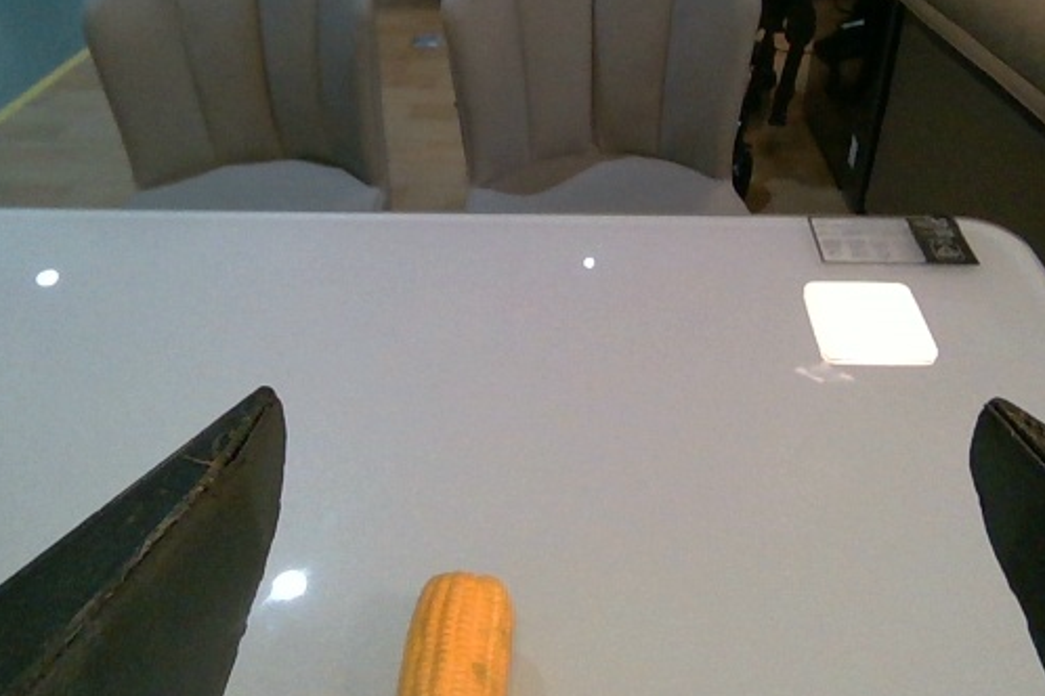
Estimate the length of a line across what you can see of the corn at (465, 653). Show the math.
Real span: about 4.8 cm
Edges: (404, 648), (511, 658)
Span in the image = sqrt((511 - 404)^2 + (658 - 648)^2) = 107 px
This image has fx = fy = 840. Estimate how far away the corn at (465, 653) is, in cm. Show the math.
Depth = focal length * real span / span in the image = 840 * 4.8 / 107 = 37.7 cm
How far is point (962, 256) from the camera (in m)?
0.735
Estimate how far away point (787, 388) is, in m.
0.605
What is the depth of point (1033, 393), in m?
0.599
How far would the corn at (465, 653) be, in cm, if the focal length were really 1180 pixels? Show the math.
Depth = focal length * real span / span in the image = 1180 * 4.8 / 107 = 52.9 cm
